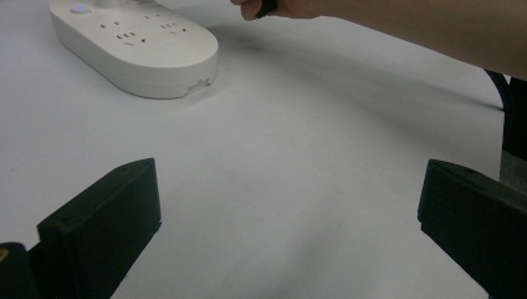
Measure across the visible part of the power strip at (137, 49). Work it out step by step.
True size ≈ 13.0 cm
Edge pixels: (70, 49), (216, 49)
Apparent size = 216 - 70 = 146 px
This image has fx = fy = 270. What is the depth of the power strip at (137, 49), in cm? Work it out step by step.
Distance = focal length * true size / apparent size = 270 * 13.0 / 146 = 24.0 cm
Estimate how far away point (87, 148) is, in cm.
17.6
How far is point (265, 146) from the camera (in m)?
0.209
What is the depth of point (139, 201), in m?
0.077
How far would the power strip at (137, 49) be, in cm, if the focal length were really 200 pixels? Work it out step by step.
Distance = focal length * true size / apparent size = 200 * 13.0 / 146 = 17.8 cm
